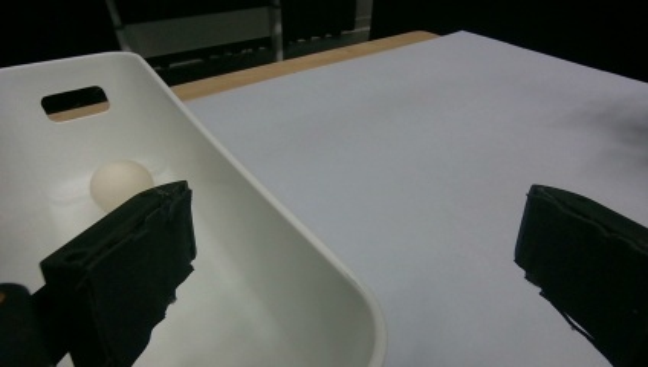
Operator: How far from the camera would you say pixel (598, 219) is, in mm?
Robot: Looks like 66 millimeters.
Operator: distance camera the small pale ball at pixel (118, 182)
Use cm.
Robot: Somewhere near 22.3 centimeters.
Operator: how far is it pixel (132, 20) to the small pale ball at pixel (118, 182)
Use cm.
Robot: ~156.5 centimeters
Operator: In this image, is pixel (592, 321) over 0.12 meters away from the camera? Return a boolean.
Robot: False
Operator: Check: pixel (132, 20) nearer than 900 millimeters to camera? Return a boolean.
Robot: False
